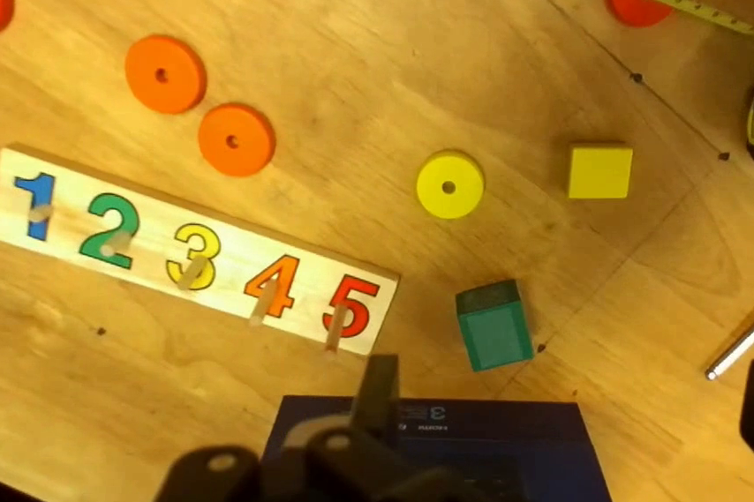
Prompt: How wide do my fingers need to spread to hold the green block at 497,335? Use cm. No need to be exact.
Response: That'd be about 4 cm.

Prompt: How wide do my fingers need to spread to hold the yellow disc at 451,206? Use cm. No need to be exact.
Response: That'd be about 4 cm.

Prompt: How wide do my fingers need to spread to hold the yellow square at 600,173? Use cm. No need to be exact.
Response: That'd be about 3 cm.

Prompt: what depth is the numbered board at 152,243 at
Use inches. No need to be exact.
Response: Somewhere near 14 in.

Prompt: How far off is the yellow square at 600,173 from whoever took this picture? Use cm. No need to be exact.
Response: Approximately 35 cm.

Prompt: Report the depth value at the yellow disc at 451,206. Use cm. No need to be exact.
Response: I'd estimate 35 cm.

